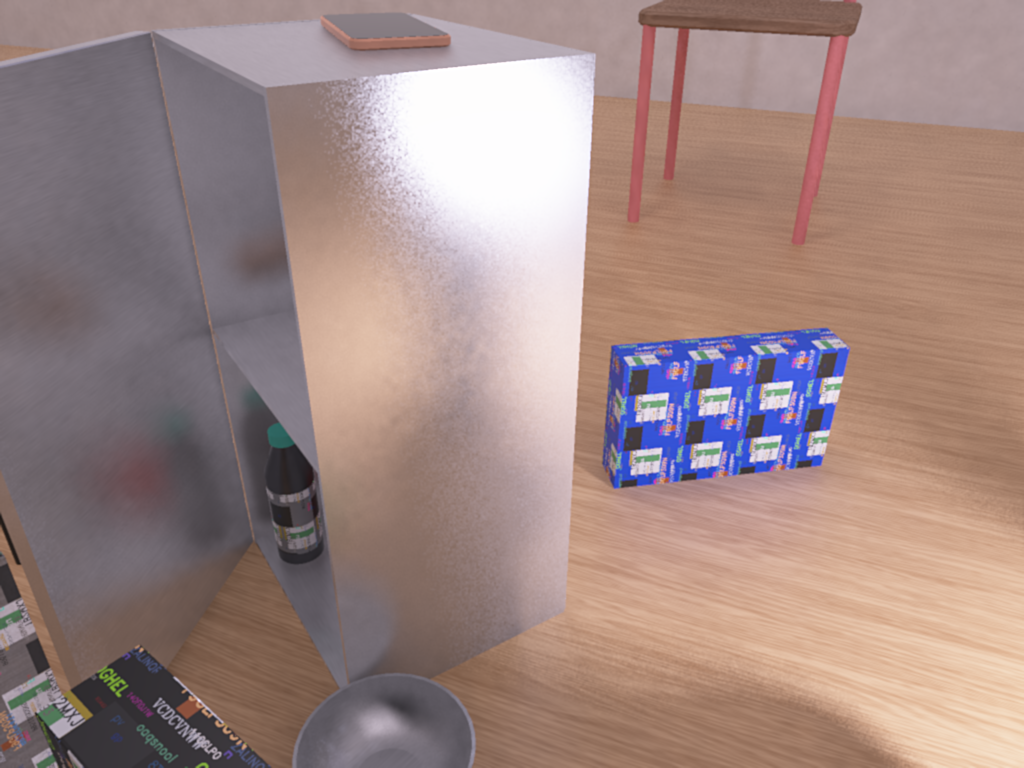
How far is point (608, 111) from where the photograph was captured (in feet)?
9.795

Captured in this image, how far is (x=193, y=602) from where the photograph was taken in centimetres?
83.8

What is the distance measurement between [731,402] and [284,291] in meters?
0.552

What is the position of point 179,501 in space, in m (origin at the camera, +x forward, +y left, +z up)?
(0.793, 0.324, -0.114)

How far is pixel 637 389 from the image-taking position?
981 mm

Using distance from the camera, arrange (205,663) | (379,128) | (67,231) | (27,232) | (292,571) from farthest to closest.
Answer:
(292,571) > (205,663) > (67,231) > (27,232) > (379,128)

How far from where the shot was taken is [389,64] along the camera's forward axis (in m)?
0.546

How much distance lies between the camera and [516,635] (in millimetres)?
842

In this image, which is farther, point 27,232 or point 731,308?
point 731,308

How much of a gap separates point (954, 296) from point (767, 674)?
109.1 cm

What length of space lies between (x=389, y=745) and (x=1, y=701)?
317 millimetres

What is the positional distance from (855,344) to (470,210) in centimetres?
103.2

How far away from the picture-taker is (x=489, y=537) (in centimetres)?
75.2

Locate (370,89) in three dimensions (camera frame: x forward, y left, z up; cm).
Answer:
(50.7, 8.8, 18.3)

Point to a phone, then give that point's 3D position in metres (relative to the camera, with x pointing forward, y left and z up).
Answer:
[384, 31], at (0.625, 0.098, 0.271)

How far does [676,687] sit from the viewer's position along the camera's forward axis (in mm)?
787

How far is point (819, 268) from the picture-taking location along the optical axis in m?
1.702

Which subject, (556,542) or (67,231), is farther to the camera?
(556,542)
